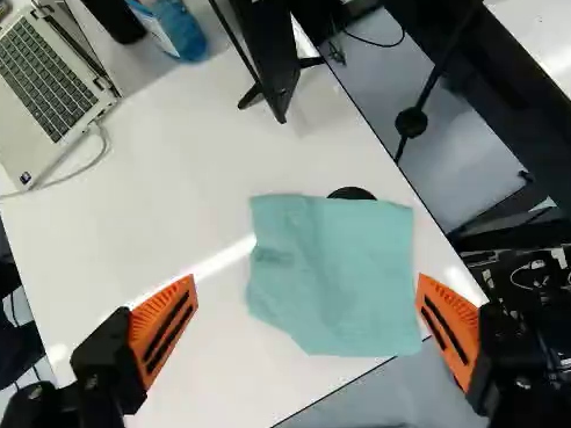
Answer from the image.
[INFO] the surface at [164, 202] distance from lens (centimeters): 44
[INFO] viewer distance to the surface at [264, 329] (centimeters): 38
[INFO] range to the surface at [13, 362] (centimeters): 81
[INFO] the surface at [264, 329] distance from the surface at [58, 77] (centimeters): 55
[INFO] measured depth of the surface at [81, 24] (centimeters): 52
